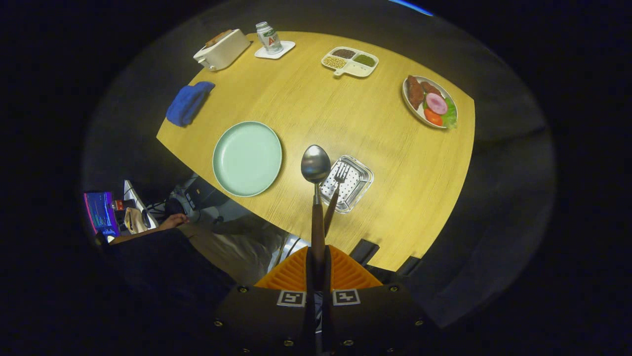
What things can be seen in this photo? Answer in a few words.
Table, plates, spoon, fork, clear tray, blue cloth, toaster, bottle, sectioned dish, food
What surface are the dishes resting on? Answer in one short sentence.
The dishes are on a light wooden table.
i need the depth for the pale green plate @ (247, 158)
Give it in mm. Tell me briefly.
I'd estimate 387 millimetres.
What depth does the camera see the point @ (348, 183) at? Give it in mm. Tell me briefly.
It's 364 millimetres away.
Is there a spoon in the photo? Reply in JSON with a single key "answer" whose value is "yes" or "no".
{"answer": "yes"}
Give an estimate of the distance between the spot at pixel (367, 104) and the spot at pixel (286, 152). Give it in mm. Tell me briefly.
I get 251 millimetres.
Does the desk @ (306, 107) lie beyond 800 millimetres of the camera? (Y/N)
N
